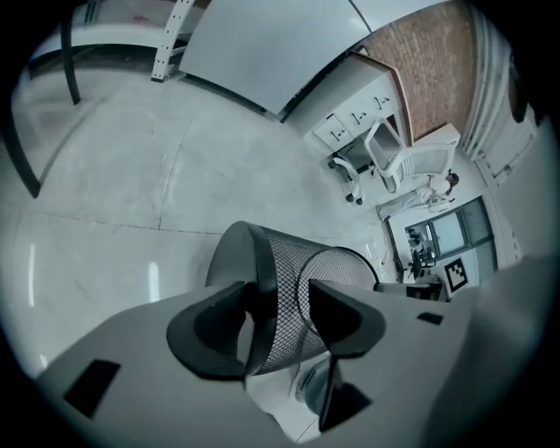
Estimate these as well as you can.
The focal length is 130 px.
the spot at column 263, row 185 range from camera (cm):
42.9
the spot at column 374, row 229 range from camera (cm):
139.4
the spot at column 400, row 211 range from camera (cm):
226.6
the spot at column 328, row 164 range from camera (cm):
98.5
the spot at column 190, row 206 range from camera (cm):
26.0
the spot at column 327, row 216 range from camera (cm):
65.0
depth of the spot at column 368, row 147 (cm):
75.5
